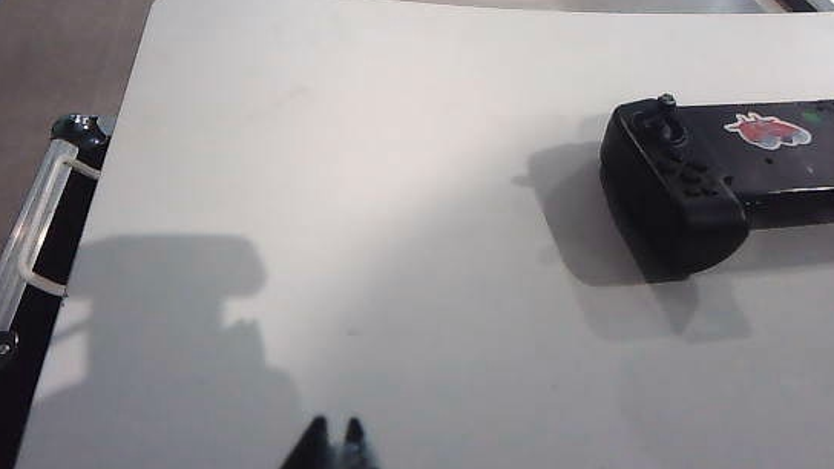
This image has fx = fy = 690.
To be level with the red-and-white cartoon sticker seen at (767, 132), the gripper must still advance 31.6 cm.
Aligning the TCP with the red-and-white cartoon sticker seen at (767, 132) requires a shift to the right.
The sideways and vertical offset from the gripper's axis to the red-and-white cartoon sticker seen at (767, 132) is 22.7 cm to the right and 10.8 cm down.
